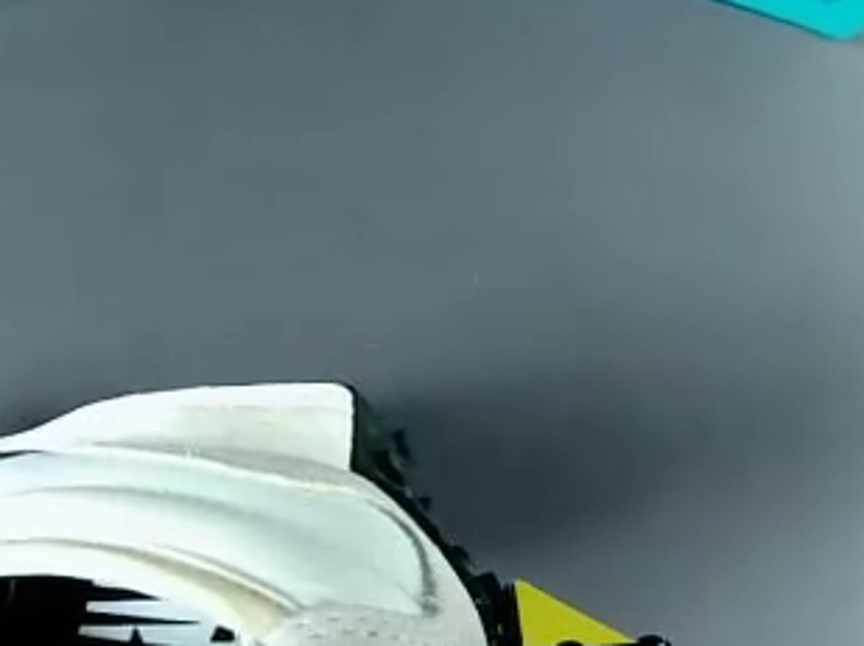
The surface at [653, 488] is 0.0 centimeters above the table.
